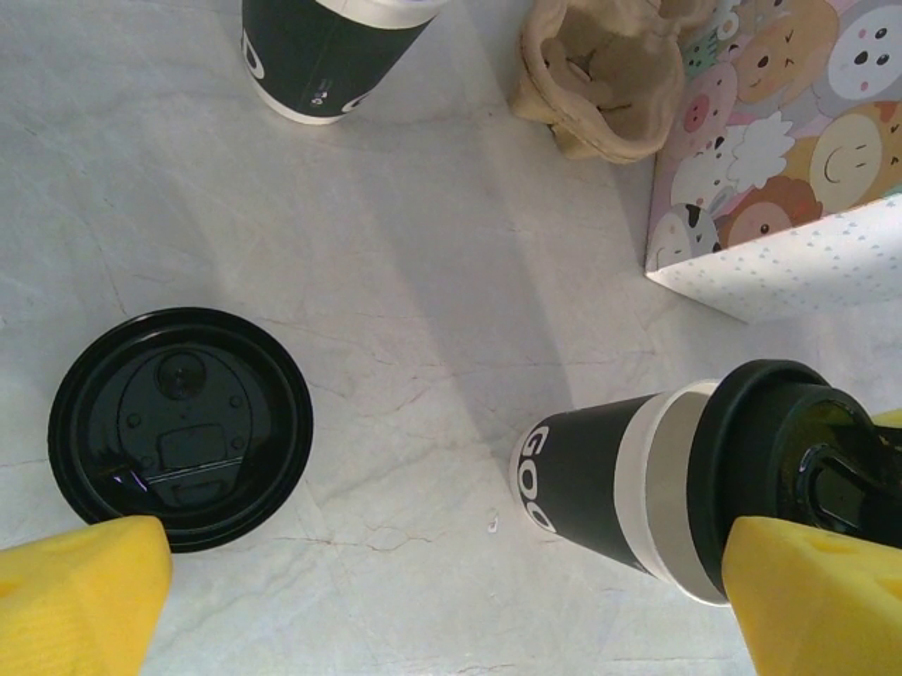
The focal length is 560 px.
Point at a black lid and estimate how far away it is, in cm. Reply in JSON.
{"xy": [183, 414], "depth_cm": 21.9}
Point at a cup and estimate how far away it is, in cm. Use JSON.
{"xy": [317, 55], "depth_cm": 21.9}
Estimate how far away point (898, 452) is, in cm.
19.0
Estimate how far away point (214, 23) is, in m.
0.27
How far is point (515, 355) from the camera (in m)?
0.32
